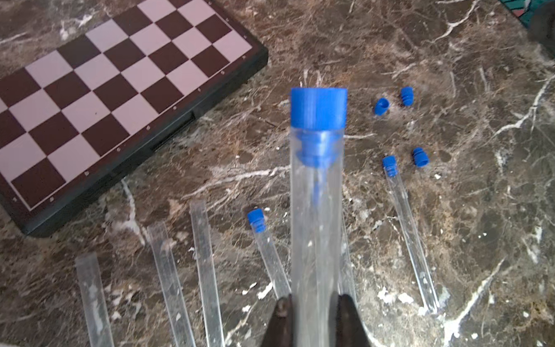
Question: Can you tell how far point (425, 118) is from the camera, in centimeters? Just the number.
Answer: 34.7

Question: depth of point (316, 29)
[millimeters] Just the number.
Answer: 382

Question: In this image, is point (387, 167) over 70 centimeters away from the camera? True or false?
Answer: False.

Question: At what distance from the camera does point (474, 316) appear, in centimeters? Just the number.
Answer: 28.0

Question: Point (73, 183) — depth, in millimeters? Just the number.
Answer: 274

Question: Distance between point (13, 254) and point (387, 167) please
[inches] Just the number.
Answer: 14.5

